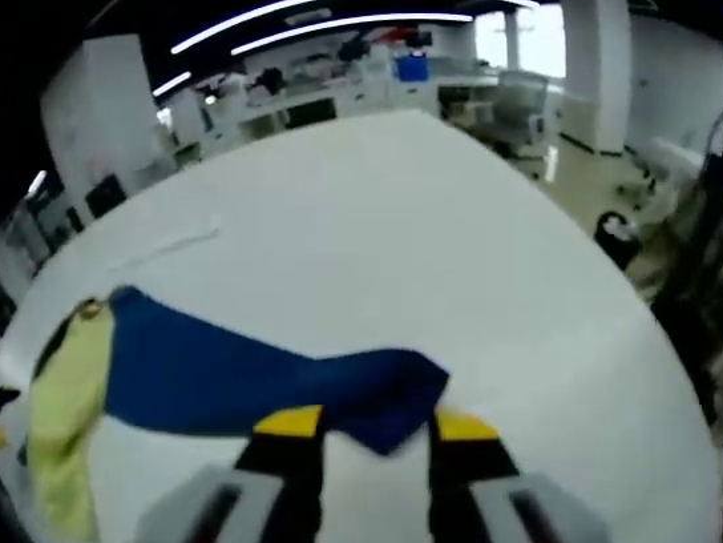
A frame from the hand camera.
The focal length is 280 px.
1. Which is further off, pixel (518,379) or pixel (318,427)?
Pixel (518,379)
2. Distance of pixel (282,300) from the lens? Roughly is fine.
243 millimetres
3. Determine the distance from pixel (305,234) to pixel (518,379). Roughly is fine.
262 millimetres
